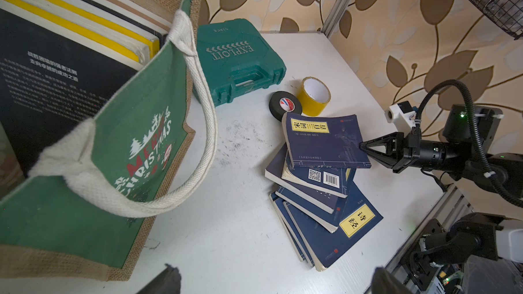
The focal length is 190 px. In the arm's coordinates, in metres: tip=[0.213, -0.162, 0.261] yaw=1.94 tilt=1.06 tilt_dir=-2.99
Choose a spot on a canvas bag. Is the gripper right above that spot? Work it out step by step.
Canvas bag: at (135, 163)
Going straight down, the gripper lands at: (217, 289)
Error right in the picture ≈ -0.106 m
Error up in the picture ≈ 0.089 m
Picture right, in the arm's axes = (cos(yaw), sin(yaw)) = (cos(1.94), sin(1.94)) = (-0.361, 0.933)
Picture up, in the arm's axes = (-sin(yaw), cos(yaw)) = (-0.933, -0.361)
Move = error right × picture right + error up × picture up = -0.106 × (-0.361, 0.933) + 0.089 × (-0.933, -0.361) = (-0.045, -0.131) m
Target = tip + move = (0.213, -0.162) + (-0.045, -0.131) = (0.168, -0.293) m
Distance to move = √((-0.045)² + (-0.131)²) = 0.139 m
Lined up (within 0.02 m)? 0.139 ≥ 0.02, so no
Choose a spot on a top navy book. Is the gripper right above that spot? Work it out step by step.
Top navy book: at (326, 142)
Going straight down, the gripper lands at: (217, 289)
Error right in the picture ≈ 0.187 m
Error up in the picture ≈ 0.263 m
Picture right, in the arm's axes = (cos(yaw), sin(yaw)) = (cos(1.94), sin(1.94)) = (-0.361, 0.933)
Picture up, in the arm's axes = (-sin(yaw), cos(yaw)) = (-0.933, -0.361)
Move = error right × picture right + error up × picture up = 0.187 × (-0.361, 0.933) + 0.263 × (-0.933, -0.361) = (-0.313, 0.080) m
Target = tip + move = (0.213, -0.162) + (-0.313, 0.080) = (-0.100, -0.082) m
Distance to move = √((-0.313)² + 0.080²) = 0.323 m
Lined up (within 0.02 m)? 0.323 ≥ 0.02, so no
